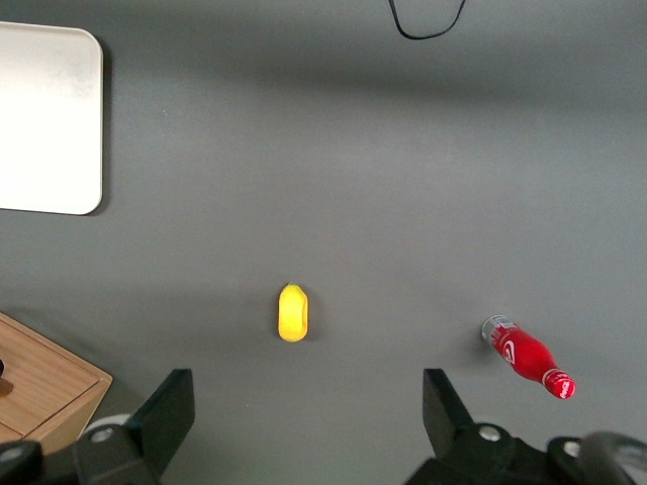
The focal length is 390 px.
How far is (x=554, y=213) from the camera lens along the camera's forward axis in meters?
0.59

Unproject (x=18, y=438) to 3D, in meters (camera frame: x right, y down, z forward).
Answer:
(-0.381, 0.241, 0.477)

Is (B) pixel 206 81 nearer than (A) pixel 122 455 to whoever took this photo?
No

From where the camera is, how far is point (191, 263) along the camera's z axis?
0.60 meters

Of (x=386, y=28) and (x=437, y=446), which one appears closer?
(x=437, y=446)

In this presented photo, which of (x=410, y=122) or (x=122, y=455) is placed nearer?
(x=122, y=455)

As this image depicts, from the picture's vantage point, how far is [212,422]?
63.0 cm

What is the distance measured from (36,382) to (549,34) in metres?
0.88

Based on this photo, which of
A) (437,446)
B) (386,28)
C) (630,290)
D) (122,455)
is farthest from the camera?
(630,290)

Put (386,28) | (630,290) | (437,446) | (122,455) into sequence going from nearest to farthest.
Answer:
1. (122,455)
2. (437,446)
3. (386,28)
4. (630,290)

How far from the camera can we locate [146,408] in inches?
4.38

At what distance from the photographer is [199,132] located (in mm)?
576

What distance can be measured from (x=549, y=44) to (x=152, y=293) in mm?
702

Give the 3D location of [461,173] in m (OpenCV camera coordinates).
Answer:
(0.200, -0.105, 0.584)

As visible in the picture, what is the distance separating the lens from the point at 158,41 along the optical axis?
56.1 centimetres

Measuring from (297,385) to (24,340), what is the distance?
0.42 metres

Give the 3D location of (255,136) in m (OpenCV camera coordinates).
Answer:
(-0.108, -0.158, 0.577)

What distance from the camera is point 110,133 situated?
0.57 m

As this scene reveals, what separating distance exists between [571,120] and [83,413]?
0.84m

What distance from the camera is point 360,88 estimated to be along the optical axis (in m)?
0.57

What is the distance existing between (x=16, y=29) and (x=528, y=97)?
0.75m

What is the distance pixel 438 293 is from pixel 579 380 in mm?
279

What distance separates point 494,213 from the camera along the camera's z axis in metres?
0.59
